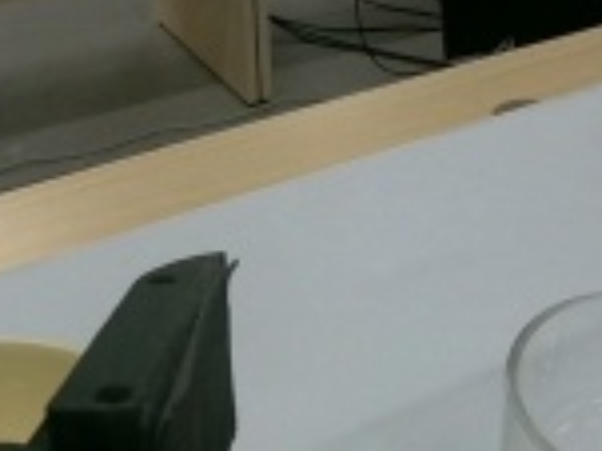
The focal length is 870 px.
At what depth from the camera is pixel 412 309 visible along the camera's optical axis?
1.195 feet

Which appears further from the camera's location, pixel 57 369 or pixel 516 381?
pixel 57 369

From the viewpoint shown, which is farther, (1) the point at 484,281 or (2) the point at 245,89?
(2) the point at 245,89

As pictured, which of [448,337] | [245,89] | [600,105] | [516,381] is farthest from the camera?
[245,89]

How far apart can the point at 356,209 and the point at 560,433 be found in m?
0.19

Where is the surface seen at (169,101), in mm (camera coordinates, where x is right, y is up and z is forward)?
(-292, 277, 1992)

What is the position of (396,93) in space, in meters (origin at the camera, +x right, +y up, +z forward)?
(0.064, 0.086, 0.568)

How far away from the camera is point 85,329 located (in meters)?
0.36

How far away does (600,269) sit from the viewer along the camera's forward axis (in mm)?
383

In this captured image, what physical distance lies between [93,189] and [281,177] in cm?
10.2

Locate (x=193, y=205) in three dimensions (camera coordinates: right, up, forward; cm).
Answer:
(-5.6, 1.0, 46.7)

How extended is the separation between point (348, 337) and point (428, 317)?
36 mm

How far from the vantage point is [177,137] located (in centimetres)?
184.6

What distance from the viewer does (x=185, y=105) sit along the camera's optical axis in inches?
77.85

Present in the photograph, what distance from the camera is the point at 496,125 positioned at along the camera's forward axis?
493 mm

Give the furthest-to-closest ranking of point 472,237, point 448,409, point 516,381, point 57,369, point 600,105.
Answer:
point 600,105 > point 472,237 > point 448,409 > point 57,369 > point 516,381

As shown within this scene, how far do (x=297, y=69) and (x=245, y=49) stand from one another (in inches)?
8.04

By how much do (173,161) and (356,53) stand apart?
1707 mm

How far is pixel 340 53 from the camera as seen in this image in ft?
7.07

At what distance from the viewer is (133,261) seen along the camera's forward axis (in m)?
0.40

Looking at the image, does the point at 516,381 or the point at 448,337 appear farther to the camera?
the point at 448,337

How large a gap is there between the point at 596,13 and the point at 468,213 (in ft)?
4.49

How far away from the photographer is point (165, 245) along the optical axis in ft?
1.34
